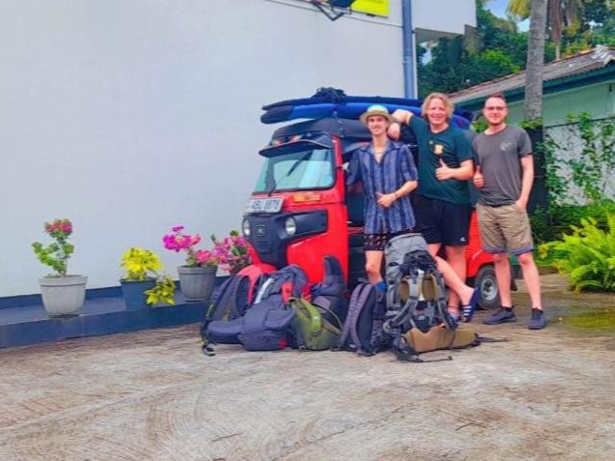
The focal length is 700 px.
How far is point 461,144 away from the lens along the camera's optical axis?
5.92 meters

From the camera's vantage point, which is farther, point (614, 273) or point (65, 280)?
point (614, 273)

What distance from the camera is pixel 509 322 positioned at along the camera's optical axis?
6.29 meters

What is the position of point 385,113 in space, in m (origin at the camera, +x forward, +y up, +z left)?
(5.79, 0.97, -0.65)

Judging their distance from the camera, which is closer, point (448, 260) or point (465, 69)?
point (448, 260)

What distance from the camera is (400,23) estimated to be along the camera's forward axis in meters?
11.5

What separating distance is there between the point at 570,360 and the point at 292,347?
2.08 meters

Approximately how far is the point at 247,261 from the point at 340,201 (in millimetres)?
1818

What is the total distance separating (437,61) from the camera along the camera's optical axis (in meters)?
25.1

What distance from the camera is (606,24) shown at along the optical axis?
2984cm

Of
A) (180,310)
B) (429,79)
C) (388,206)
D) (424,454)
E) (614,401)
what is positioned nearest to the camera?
(424,454)

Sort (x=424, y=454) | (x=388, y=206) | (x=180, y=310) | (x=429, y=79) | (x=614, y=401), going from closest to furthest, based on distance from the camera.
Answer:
1. (x=424, y=454)
2. (x=614, y=401)
3. (x=388, y=206)
4. (x=180, y=310)
5. (x=429, y=79)

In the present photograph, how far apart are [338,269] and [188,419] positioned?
91.8 inches

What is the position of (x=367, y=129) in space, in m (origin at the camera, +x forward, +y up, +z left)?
(6.58, 0.95, -0.57)

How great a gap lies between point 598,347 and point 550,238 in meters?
6.16

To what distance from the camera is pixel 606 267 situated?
789 centimetres

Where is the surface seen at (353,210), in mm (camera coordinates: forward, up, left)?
(6393, 186, -421)

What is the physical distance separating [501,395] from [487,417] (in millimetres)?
415

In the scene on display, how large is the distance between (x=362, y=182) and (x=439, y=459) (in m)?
3.20

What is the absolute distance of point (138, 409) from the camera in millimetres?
4098

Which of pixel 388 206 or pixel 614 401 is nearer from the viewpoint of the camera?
pixel 614 401

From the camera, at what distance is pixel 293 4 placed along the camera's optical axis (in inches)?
404

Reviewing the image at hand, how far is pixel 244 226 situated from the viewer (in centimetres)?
669
